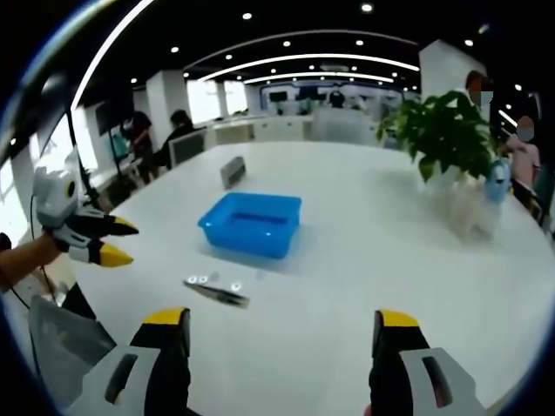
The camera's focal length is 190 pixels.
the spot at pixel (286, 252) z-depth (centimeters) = 29.6
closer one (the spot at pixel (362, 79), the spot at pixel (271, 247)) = spot at pixel (271, 247)
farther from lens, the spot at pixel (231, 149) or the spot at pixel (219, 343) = spot at pixel (231, 149)
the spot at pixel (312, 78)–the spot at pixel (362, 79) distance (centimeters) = 144.2
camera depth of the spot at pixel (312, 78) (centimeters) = 439.4
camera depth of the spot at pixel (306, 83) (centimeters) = 452.8
